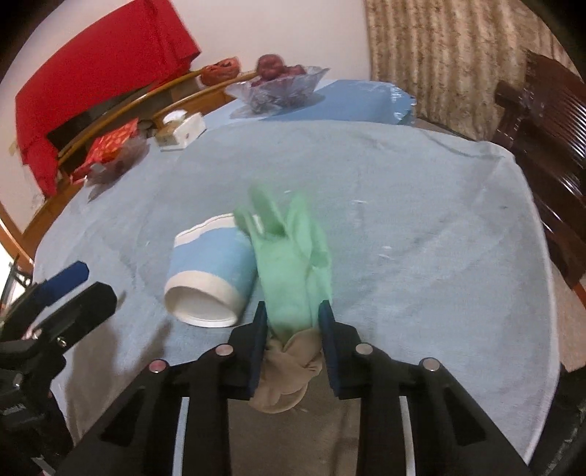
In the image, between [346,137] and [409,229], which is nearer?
[409,229]

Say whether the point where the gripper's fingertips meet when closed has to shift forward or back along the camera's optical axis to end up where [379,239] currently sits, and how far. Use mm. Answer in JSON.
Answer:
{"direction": "forward", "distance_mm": 38}

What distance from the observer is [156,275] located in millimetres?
192

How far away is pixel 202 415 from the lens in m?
0.05

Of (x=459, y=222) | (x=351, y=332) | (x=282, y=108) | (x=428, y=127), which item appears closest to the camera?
(x=351, y=332)

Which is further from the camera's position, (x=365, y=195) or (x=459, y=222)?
(x=365, y=195)

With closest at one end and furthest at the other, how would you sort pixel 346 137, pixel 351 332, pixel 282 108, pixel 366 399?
pixel 366 399 < pixel 351 332 < pixel 346 137 < pixel 282 108

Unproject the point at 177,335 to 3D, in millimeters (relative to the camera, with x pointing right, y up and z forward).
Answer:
(-88, -66, 147)

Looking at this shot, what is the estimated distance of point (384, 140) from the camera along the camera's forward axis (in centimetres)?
24.6

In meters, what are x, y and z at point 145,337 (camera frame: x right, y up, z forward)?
(-0.125, -0.074, 0.149)

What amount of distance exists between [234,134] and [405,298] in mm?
395

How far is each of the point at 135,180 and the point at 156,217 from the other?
236 millimetres

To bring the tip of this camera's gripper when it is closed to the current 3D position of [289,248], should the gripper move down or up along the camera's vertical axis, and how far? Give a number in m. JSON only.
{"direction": "up", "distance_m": 0.037}

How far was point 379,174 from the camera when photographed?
216mm

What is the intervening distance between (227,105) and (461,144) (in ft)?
2.53

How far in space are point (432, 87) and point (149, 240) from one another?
2.21 meters

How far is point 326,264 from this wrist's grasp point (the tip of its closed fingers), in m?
0.04

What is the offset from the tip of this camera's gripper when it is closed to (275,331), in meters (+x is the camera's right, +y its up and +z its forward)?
(-0.009, -0.003, -0.025)

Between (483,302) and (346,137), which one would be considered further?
(346,137)

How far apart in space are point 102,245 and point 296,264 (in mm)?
331

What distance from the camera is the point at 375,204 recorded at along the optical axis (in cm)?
19.2

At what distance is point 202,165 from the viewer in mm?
330

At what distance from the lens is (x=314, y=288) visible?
0.12 metres

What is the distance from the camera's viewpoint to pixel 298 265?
11.8 centimetres

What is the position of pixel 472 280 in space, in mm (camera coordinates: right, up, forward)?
(131, -23, 125)

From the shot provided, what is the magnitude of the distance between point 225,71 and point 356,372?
1.41 meters

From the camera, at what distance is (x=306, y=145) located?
28.0 centimetres
